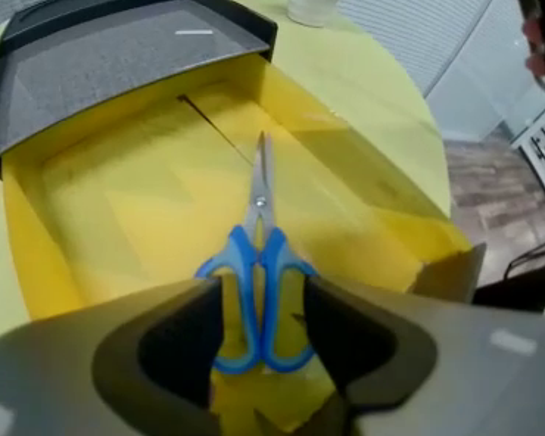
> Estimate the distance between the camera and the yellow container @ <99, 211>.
12.2 cm
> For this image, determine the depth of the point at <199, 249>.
13.0 cm
